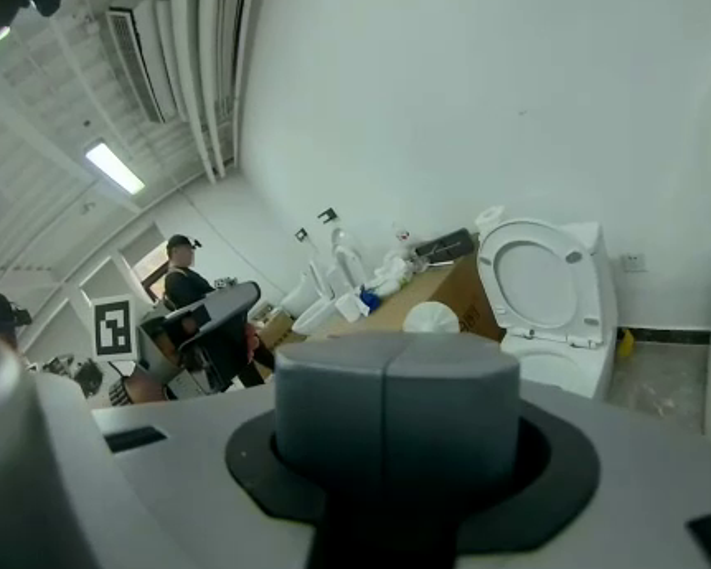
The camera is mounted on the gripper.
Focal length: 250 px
Estimate depth: the toilet seen at (x=543, y=292). Reply in plain English.
=> It's about 57 cm away.
Give an estimate of the distance between the toilet seen at (x=543, y=292) and the spot at (x=215, y=65). Reply in plain English.
=> ~258 cm
Has the spot at (x=244, y=149) got more than 700 cm of space between it and the camera?
=> No
Estimate how far from the lens the spot at (x=320, y=99) is. Reply in plain English.
=> Close to 122 cm.
